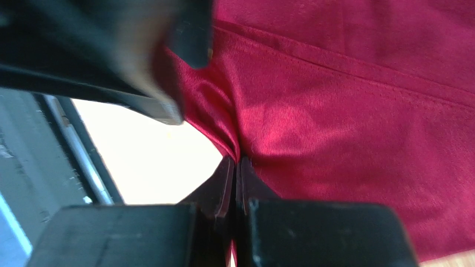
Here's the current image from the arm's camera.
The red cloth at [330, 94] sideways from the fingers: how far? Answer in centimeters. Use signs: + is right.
5.5
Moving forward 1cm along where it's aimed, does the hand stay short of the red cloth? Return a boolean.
true
